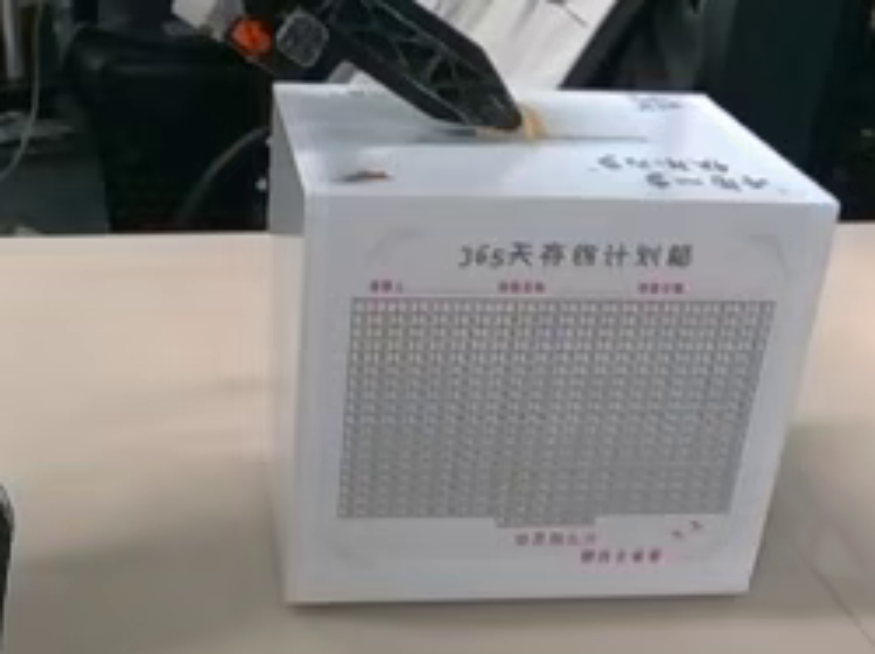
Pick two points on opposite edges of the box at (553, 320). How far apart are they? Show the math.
Actual size ≈ 17.2 cm
Endpoints: (553, 96), (553, 596)
Size in the image = 596 - 96 = 500 px
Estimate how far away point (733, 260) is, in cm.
40.5
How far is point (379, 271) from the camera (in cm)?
41.0
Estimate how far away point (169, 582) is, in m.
0.467
